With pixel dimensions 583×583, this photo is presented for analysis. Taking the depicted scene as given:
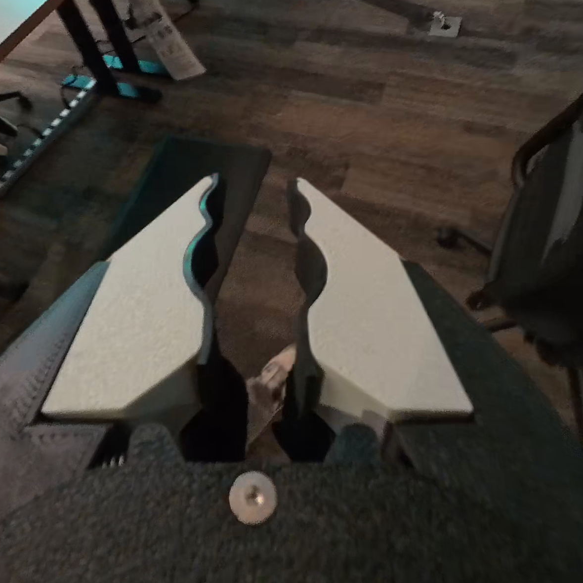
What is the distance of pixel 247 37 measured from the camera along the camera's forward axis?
1.869 metres

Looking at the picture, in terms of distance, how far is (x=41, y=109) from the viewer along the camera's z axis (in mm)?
1756

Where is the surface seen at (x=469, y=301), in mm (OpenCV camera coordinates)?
(380, 7, 916)

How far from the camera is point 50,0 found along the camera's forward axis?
958 mm

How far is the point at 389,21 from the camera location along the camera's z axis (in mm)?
1848

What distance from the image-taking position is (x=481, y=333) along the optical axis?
0.082 metres

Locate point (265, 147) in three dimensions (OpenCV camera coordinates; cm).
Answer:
(-11.7, -61.1, 157.8)

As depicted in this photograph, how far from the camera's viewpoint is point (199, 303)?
8.3cm

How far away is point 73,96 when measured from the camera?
1782 mm

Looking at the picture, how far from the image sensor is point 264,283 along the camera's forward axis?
4.443ft

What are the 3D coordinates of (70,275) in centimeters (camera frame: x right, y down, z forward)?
(-81.3, -7.0, 140.3)

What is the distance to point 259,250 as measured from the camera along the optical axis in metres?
1.404
